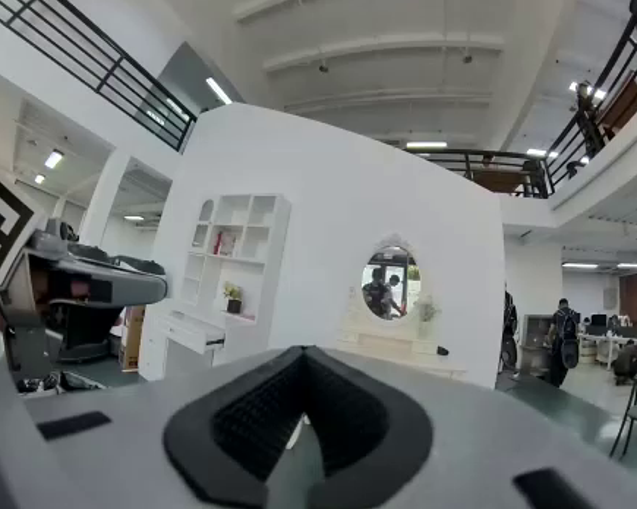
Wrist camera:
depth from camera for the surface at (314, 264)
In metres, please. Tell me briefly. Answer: Around 1.92 metres.
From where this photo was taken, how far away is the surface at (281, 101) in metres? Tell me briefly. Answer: 5.32 metres or so.
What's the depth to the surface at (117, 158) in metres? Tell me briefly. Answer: Depth: 2.04 metres.
